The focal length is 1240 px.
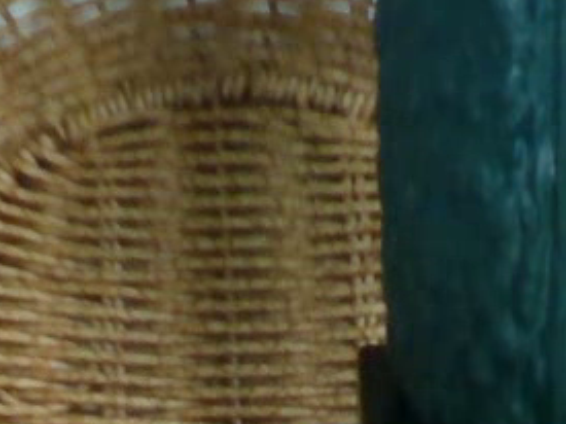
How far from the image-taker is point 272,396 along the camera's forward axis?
0.280m

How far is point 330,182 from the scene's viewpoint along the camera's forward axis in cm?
29.0

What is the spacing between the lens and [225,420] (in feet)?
0.920

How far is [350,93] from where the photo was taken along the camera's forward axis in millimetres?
292

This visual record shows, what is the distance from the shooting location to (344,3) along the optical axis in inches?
11.19

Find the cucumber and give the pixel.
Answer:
(517, 149)

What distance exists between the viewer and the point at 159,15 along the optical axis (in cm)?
28.8

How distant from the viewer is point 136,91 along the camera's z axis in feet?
0.968

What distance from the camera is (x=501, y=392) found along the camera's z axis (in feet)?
0.459
